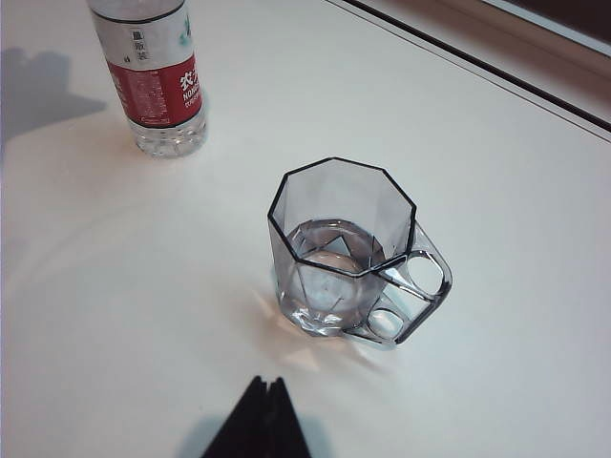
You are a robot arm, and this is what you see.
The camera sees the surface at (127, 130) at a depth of 39 cm.
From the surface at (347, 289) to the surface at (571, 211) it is 25 cm.
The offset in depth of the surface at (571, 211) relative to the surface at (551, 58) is -14 cm.
